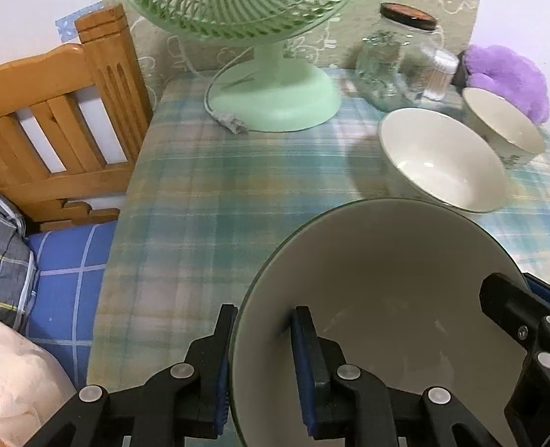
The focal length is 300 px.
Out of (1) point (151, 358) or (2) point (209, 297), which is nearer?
(1) point (151, 358)

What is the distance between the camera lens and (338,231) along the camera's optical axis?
11.9 centimetres

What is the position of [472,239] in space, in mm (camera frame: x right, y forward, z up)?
(85, 111, -6)

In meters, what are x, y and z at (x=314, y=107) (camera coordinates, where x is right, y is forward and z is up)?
(0.048, 0.343, 0.140)

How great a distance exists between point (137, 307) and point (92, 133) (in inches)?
18.05

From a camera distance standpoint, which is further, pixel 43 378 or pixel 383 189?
pixel 43 378

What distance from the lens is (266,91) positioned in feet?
1.150

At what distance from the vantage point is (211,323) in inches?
8.19

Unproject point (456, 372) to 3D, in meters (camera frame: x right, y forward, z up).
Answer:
(0.090, 0.116, -0.072)

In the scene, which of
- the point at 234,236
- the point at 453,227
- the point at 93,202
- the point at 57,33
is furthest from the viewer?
the point at 93,202

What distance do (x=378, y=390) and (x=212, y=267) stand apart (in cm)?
18.5

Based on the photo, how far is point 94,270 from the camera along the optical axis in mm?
541

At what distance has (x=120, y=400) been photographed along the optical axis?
0.064 metres

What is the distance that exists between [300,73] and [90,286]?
544mm

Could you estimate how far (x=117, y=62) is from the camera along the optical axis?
1.191 ft

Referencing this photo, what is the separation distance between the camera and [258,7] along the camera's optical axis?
7.56 inches

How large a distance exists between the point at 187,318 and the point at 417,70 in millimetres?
370

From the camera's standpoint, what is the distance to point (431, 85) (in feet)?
1.273

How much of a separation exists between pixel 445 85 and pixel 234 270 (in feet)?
1.371

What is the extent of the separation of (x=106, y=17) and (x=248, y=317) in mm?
440

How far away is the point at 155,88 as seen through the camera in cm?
45.3

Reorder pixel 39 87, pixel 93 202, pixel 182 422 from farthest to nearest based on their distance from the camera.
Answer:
pixel 93 202, pixel 39 87, pixel 182 422
